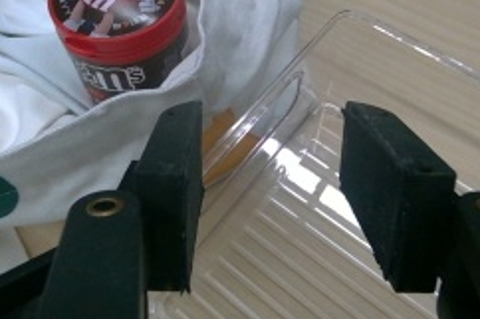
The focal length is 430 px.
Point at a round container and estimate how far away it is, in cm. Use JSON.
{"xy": [118, 4], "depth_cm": 19.6}
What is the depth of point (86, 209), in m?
0.069
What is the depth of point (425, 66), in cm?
27.8
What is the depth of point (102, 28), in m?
0.191
